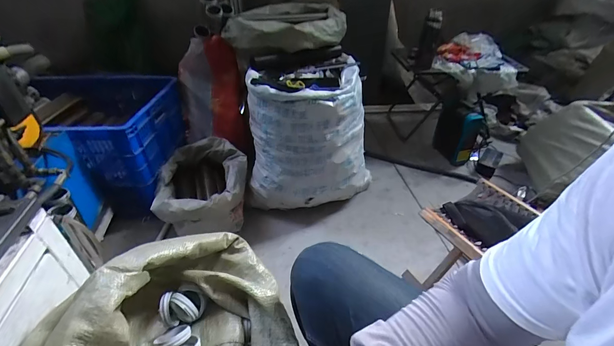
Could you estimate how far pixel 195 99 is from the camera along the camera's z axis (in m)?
1.338

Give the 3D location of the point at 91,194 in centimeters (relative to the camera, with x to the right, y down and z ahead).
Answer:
(-73.8, 7.2, 105.5)

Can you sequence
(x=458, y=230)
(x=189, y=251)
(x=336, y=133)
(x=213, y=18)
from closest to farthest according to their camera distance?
(x=189, y=251) → (x=458, y=230) → (x=336, y=133) → (x=213, y=18)

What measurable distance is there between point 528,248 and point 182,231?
1.005 meters

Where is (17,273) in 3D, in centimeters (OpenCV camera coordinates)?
(-41.5, 14.4, 44.2)

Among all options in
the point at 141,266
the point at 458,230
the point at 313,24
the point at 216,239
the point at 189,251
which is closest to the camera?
the point at 141,266

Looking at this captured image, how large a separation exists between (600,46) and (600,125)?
910mm

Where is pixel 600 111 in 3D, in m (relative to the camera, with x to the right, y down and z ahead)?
(1.066, -0.223, 1.122)

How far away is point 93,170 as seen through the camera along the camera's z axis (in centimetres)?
105.4

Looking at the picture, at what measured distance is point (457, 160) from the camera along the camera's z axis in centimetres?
137.1

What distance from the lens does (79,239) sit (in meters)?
0.786

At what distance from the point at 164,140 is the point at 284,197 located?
0.561 m

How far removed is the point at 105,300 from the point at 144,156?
2.524 ft

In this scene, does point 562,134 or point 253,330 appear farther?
point 562,134

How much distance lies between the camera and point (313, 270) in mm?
470

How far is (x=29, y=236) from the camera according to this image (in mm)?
478

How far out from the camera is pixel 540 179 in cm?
110.5

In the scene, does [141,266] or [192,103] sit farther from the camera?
[192,103]

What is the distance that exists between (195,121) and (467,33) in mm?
1259

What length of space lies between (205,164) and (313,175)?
512 millimetres

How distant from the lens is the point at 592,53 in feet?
5.401

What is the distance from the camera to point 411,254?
105.2cm

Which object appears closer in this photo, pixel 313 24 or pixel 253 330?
pixel 253 330
